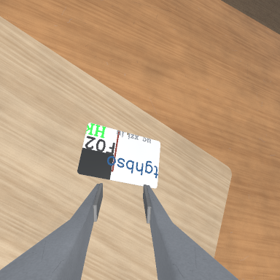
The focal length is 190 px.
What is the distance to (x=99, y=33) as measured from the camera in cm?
23.0

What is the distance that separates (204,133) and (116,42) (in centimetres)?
16.4

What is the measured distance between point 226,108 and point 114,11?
0.209 m

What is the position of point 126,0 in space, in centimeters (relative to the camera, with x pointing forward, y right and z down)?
(26.6, -2.0, -19.9)

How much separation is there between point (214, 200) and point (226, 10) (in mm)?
349

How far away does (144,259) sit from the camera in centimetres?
17.7

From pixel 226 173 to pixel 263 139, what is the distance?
10.0cm

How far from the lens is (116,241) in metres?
0.171

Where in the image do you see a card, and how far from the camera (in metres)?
(120,156), 0.195 metres

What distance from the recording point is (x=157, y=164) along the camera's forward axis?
21.0cm

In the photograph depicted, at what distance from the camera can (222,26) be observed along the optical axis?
0.345 metres

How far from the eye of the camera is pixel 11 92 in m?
0.167

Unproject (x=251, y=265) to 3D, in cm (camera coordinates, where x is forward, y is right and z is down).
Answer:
(22.7, 12.6, 14.3)

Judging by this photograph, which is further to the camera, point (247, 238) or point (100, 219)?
point (247, 238)

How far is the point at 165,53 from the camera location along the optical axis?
268 millimetres

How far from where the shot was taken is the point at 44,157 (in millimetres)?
164
